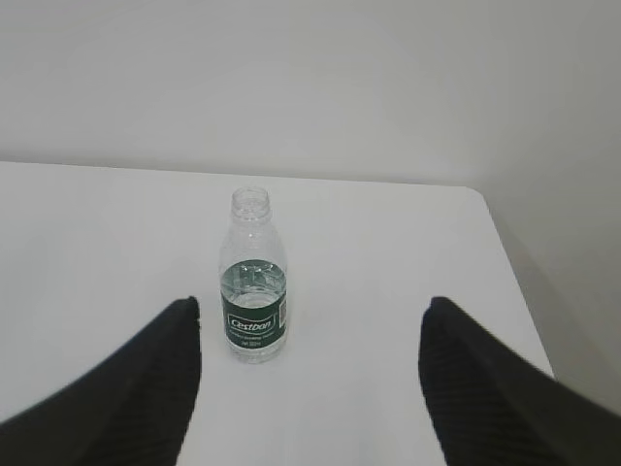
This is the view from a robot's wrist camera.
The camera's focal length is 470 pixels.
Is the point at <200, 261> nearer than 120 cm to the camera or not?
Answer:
Yes.
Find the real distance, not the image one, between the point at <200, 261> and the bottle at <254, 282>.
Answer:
17.8 cm.
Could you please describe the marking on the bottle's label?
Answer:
White "Cestbon" lettering
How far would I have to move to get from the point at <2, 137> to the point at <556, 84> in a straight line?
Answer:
74.7 cm.
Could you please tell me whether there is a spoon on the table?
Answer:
No, there is no spoon on the table.
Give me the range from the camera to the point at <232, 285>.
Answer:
38.8 cm.
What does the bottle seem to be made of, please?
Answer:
Clear plastic
